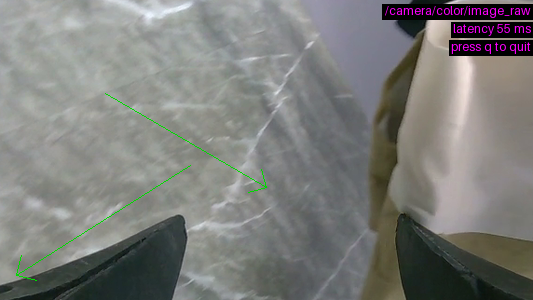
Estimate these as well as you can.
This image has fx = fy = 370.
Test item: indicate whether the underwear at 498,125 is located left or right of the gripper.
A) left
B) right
B

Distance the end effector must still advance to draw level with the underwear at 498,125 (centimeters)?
1.3 cm

